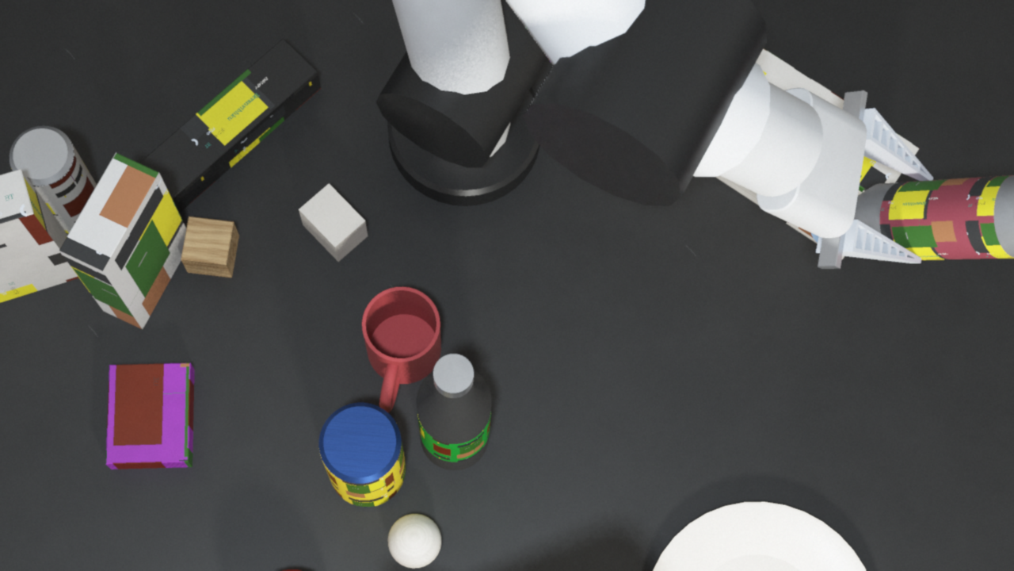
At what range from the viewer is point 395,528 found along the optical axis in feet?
4.67

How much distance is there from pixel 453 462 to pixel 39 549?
1.184 ft

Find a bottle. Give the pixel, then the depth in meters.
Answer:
(943, 216), 1.185 meters

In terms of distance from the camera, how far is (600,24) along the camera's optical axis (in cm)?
98.7

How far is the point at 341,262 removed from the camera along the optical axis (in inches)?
60.08

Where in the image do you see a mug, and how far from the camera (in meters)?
(401,336), 1.504 meters

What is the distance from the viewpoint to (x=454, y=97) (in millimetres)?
1372

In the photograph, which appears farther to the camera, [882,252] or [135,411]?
[135,411]

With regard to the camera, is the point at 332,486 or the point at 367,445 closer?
the point at 367,445

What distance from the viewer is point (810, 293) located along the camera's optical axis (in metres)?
1.53

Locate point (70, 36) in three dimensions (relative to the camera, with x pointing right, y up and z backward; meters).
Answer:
(-0.407, 0.232, -1.583)

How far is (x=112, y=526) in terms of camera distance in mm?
1453

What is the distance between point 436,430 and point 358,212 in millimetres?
282

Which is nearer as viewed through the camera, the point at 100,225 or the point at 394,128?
the point at 100,225

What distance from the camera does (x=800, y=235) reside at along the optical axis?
1.54 meters

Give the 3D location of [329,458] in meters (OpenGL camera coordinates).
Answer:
(-0.142, -0.138, -1.351)

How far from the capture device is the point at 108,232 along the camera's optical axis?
134.4cm

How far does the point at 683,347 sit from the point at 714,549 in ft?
0.60

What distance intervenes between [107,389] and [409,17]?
17.94 inches
